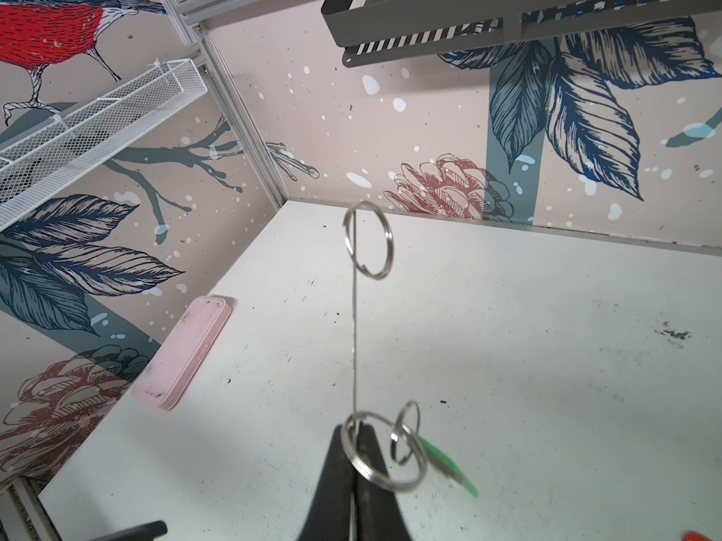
Q1. Please report the distance between the lens and the pink case located at column 182, row 350.
A: 1108 millimeters
B: 553 millimeters
A1. B

Q2. camera to point column 210, row 84 distance pls
A: 303 millimeters
B: 658 millimeters
C: 1428 millimeters
A2. B

Q3. which one closer to camera, point column 130, row 473 or point column 214, row 338?
A: point column 130, row 473
B: point column 214, row 338
A3. A

Q4. What distance separates point column 443, row 302 from the camera?
A: 361 millimeters
B: 715 millimeters
C: 1007 millimeters
D: 508 millimeters
A4. D

Q5. I'd like the distance from the camera to point column 629, row 211.
A: 492 millimeters
B: 731 millimeters
A5. A

Q6. Based on this photo, what's the distance between the pink case located at column 182, row 350 and point column 710, row 138?
A: 498 millimeters
B: 842 millimeters
C: 1424 millimeters
A6. B

Q7. In this picture, how far from the camera is point column 710, row 138?
A: 812 millimeters
B: 394 millimeters
C: 191 millimeters
D: 1676 millimeters
A7. B

